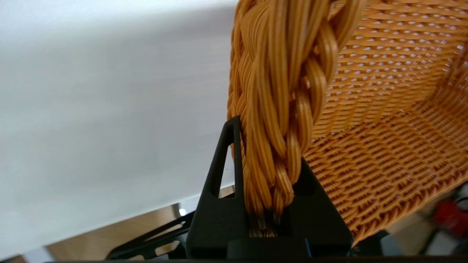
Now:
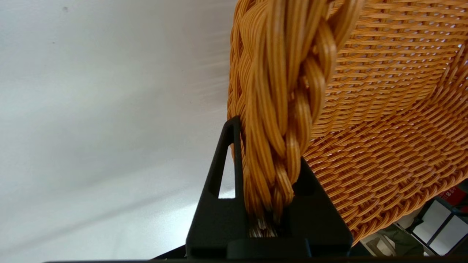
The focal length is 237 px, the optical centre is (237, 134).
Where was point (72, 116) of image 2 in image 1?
[143, 28]
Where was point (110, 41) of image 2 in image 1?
out of view
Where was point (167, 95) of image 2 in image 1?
[217, 25]
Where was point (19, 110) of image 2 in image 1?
[107, 14]
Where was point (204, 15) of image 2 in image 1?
out of view
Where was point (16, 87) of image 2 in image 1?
out of view
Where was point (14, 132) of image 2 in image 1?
[98, 33]
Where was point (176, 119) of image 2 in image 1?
[221, 50]
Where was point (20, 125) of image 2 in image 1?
[105, 27]
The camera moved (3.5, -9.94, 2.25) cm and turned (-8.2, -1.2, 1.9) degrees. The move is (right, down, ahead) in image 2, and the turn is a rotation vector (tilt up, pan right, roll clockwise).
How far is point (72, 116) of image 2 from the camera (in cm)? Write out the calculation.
Same point in image 1: (143, 28)
Lens distortion: small
Corrected for the turn = (143, 28) rotated by (8.2, 1.2, -1.9) degrees = (137, -11)
Parallax in y = -11 − 116 = -127 px
Pixels from centre = -11 − 134 = -145 px
Depth = (focal length × move down − pixels from centre × move ahead) / parallax = (237 × (-9.94) − (-145) × 2.25) / (-127) = (-2355.78 − (-326.25)) / (-127) = -2029.53 / (-127) = 16.0 cm
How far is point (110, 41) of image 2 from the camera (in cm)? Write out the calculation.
Same point in image 1: out of view, so can't triangulate
Estimated depth ≈ 14.4 cm
